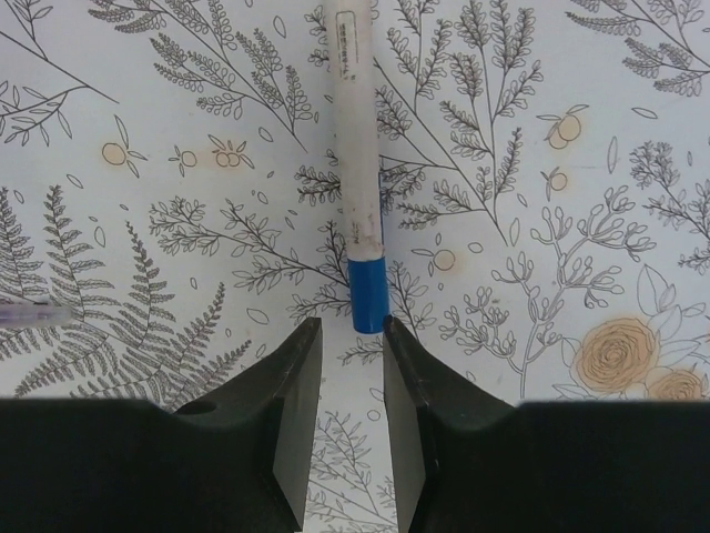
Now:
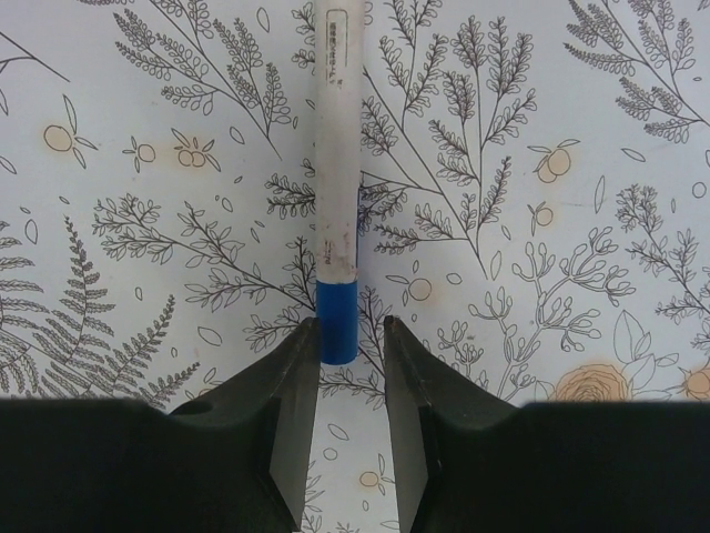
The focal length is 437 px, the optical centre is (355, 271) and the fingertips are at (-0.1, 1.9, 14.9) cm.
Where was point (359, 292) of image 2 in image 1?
[388, 267]
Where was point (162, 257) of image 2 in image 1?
[210, 249]
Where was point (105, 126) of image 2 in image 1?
[152, 138]
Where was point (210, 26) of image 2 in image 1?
[233, 38]
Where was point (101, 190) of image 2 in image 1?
[153, 195]
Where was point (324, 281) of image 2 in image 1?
[355, 259]
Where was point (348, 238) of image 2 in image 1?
[373, 218]
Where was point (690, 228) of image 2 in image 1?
[709, 179]
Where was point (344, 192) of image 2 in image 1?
[365, 177]
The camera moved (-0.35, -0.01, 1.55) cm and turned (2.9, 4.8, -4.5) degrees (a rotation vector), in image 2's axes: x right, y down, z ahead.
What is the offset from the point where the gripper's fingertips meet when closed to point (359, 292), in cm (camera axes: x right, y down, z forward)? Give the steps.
Match in image 1: (388, 267)
Lens distortion: small
Without the rotation = (388, 267) rotated by (-2.9, -4.8, 4.5) degrees = (351, 290)
Shift in x = 351 − 359 = -8 px, too small to triangulate
Depth by eye ≈ 16.6 cm
Right of the camera = (x − centre x) × depth ÷ focal length = (359 − 355) × 16.6 ÷ 437 = 0.2 cm
Down from the camera = (y − centre y) × depth ÷ focal length = (292 − 271) × 16.6 ÷ 437 = 0.8 cm
Offset = (right, down, depth) − fingertips = (0.2, 0.8, 16.6) − (-0.1, 1.9, 14.9) = (0.3, -1.1, 1.7) cm
Between the fingers? no
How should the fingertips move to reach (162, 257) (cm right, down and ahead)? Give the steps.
Match in image 1: (210, 249)
Lens distortion: small
Without the rotation = (210, 249) rotated by (-2.9, -4.8, 4.5) degrees = (170, 258)
Shift in x = 170 − 162 = 8 px, too small to triangulate
Depth by eye ≈ 15.4 cm
Right of the camera = (x − centre x) × depth ÷ focal length = (162 − 355) × 15.4 ÷ 437 = -6.8 cm
Down from the camera = (y − centre y) × depth ÷ focal length = (257 − 271) × 15.4 ÷ 437 = -0.5 cm
Offset = (right, down, depth) − fingertips = (-6.8, -0.5, 15.4) − (-0.1, 1.9, 14.9) = (-6.7, -2.4, 0.5) cm
Between the fingers? no
